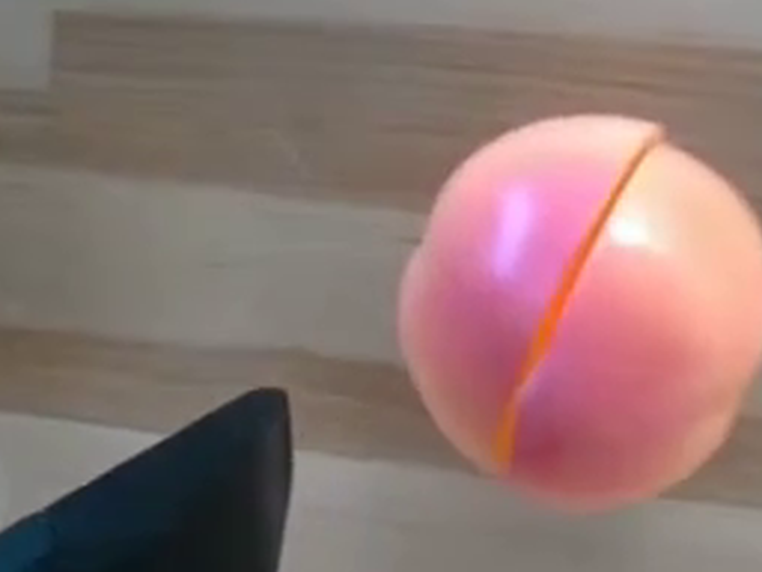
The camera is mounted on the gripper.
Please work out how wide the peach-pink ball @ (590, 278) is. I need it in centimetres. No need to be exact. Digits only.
5
